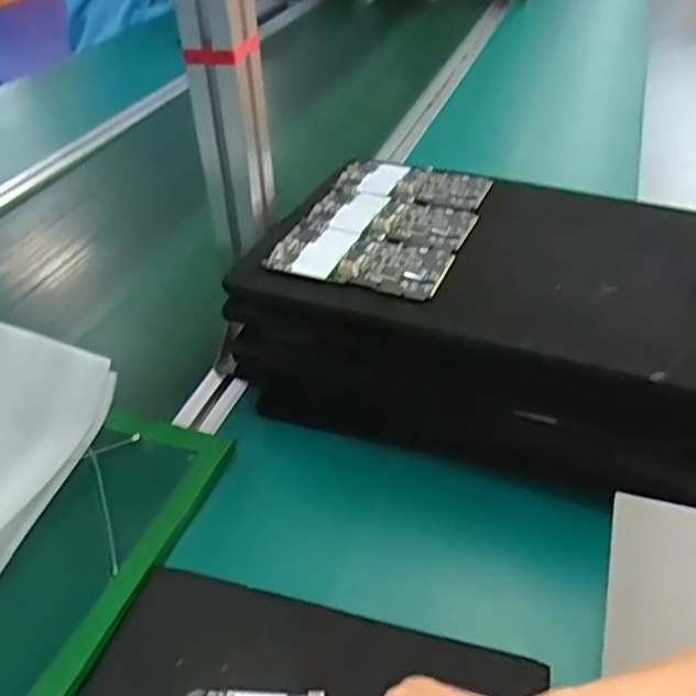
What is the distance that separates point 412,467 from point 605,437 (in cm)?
14.8

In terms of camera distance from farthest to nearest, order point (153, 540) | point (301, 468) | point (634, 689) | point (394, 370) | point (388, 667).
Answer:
point (301, 468)
point (394, 370)
point (153, 540)
point (388, 667)
point (634, 689)

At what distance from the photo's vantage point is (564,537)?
511 mm

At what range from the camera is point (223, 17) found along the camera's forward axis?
0.424 m

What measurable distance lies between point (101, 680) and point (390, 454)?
0.817ft

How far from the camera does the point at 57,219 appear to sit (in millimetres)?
1653

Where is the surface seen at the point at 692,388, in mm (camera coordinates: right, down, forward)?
(201, 24, 407)

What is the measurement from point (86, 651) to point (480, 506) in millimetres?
288

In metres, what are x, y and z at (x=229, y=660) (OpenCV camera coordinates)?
(-0.069, 0.181, 0.405)

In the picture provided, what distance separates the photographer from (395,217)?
1.811ft

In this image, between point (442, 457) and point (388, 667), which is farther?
point (442, 457)

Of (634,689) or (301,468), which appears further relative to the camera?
(301,468)

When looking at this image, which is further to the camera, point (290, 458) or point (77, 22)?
point (77, 22)

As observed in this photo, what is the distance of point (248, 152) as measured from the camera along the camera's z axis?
493 mm

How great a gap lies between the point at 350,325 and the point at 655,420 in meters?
0.204

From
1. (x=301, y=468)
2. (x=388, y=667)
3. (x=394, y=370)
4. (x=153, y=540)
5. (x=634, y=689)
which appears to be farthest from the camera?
(x=301, y=468)

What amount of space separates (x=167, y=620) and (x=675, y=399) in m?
0.333

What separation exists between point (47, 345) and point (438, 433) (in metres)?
0.278

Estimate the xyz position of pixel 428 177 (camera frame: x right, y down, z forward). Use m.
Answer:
(0.071, -0.149, 0.610)

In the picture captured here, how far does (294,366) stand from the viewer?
0.522m

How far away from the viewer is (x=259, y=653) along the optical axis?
40.5 cm

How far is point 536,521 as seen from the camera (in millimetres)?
516

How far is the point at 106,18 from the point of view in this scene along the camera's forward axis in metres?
1.388
